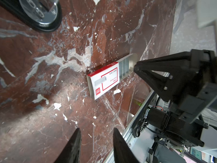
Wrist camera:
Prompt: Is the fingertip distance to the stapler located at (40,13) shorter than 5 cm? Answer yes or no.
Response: No.

